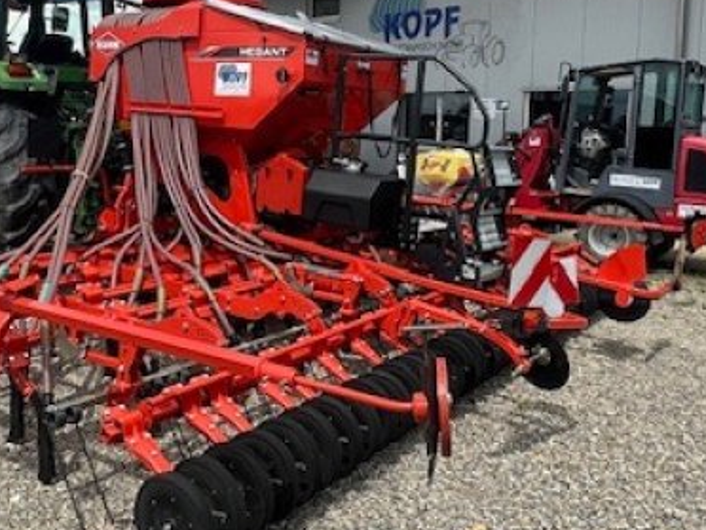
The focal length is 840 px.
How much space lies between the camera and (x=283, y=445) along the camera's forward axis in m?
2.91

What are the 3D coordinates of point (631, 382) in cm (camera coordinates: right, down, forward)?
(153, 64, 505)

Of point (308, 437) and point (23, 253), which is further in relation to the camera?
point (23, 253)

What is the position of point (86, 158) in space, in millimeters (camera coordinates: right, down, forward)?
(-1532, -607, 4610)

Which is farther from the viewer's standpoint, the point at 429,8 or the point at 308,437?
the point at 429,8

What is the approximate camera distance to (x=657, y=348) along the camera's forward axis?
5.82 metres

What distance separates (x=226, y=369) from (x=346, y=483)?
0.79 meters

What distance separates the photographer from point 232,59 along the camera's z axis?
15.3 ft

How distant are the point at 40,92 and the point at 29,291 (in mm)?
2585

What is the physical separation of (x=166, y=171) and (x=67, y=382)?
4.24 feet

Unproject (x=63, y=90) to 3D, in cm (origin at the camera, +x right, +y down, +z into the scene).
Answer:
(-229, -138, 629)

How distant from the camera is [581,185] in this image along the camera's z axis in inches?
369

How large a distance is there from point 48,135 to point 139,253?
1.71m

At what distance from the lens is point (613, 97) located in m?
9.33

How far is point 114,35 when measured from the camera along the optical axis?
17.0ft

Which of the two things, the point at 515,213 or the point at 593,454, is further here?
the point at 515,213

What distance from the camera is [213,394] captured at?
3139 mm

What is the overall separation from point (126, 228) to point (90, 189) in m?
0.98

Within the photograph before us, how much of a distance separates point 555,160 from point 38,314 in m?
7.38

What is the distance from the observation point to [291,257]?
4.69 metres

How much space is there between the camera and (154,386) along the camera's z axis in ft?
12.8

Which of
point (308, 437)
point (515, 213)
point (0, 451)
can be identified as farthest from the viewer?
point (515, 213)

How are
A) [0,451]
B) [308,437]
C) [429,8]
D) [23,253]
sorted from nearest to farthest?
[308,437] → [0,451] → [23,253] → [429,8]
